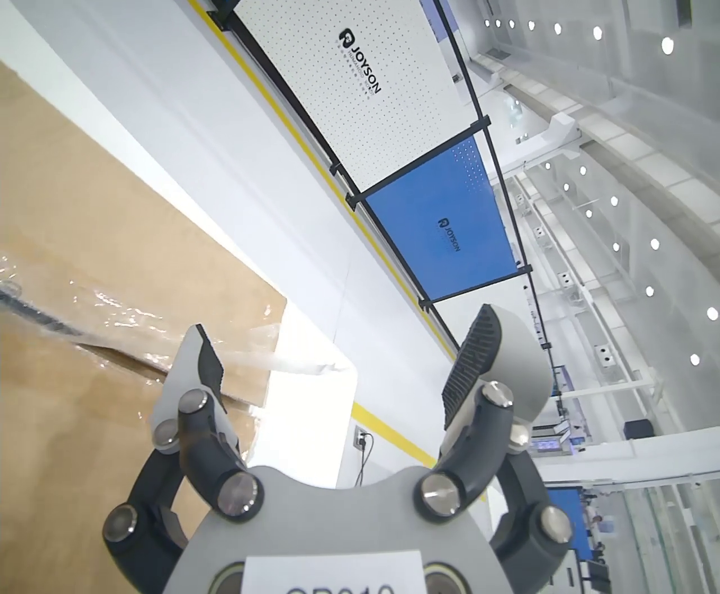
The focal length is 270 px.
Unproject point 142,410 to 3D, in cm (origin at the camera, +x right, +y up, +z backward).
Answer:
(-12.2, -6.6, -15.6)

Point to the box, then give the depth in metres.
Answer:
(68,280), 0.141 metres

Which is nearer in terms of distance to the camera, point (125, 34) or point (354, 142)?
point (125, 34)

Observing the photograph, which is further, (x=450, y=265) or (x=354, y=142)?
(x=450, y=265)

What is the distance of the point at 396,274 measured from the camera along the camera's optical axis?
9.363ft

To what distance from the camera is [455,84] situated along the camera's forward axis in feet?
5.626

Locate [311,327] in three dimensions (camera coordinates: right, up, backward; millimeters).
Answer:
(-81, -64, -549)

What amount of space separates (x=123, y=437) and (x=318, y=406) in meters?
0.384

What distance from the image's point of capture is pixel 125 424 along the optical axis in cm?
14.7

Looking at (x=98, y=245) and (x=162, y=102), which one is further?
(x=162, y=102)

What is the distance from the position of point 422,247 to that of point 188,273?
2728mm

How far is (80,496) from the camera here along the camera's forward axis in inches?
4.78

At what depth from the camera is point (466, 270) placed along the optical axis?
9.426ft

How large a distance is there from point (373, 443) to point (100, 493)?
1721 millimetres

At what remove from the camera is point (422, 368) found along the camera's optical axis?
2.643 metres

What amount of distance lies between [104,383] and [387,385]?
198.8 cm

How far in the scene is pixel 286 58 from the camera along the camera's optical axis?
5.789ft

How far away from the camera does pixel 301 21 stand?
5.224 ft
